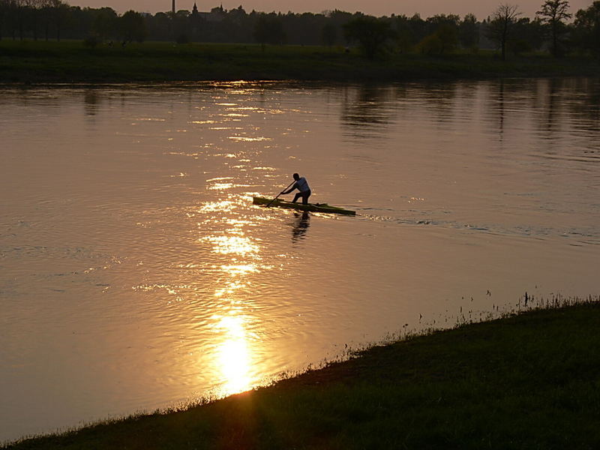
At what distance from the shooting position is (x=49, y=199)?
32.5 m

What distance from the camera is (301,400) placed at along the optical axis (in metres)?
12.2

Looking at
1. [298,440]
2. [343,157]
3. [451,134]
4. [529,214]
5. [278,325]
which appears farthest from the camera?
[451,134]

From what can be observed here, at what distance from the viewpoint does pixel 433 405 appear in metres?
11.6

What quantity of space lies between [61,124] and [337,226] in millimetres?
34739

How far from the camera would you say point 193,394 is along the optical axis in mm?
14898

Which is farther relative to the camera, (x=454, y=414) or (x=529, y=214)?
(x=529, y=214)

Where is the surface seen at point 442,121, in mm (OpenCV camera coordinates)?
(11652, -8516, 67125)

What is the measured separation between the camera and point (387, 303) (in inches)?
806

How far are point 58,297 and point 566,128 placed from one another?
163 feet

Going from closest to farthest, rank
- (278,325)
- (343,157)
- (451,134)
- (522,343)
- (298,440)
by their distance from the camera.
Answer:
(298,440) → (522,343) → (278,325) → (343,157) → (451,134)

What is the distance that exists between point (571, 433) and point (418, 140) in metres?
45.2

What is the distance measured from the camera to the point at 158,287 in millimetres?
21422

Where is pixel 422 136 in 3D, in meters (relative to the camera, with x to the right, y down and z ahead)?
(8.56, -6.21, 57.19)

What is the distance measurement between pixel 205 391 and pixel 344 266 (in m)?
9.58

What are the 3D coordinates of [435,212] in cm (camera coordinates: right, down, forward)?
(522, -48, 3159)

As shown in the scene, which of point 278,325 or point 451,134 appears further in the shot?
point 451,134

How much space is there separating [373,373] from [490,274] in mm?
10107

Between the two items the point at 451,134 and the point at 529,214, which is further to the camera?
the point at 451,134

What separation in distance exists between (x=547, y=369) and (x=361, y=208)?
1968cm

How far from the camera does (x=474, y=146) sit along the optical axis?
5197 centimetres

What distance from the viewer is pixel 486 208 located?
1271 inches

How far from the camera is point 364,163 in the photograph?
43719 mm
